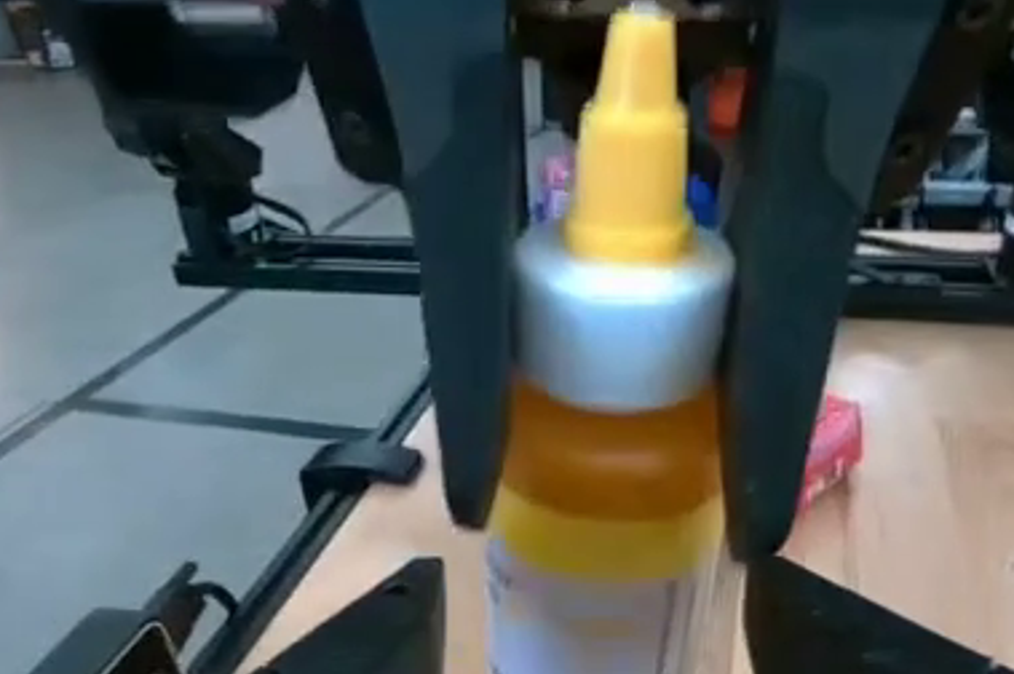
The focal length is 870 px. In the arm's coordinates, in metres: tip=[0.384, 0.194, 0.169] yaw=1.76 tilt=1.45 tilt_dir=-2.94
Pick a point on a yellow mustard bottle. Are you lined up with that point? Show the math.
Yellow mustard bottle: at (603, 522)
Spot straight below the gripper: (593, 590)
Error right in the image ≈ 0.002 m
Error up in the image ≈ 0.000 m
Image right, in the arm's axes = (cos(yaw), sin(yaw)) = (cos(1.76), sin(1.76)) = (-0.188, 0.982)
Image up, in the arm's axes = (-sin(yaw), cos(yaw)) = (-0.982, -0.188)
Move = error right * image right + error up * image up = 0.002 * (-0.188, 0.982) + 0.000 * (-0.982, -0.188) = (0.000, 0.002) m
Goal = tip + move = (0.384, 0.194) + (0.000, 0.002) = (0.384, 0.196) m
Length of the move = sqrt(0.000^2 + 0.002^2) = 0.002 m
Lined up (within 0.02 m)? 0.002 < 0.02, so yes
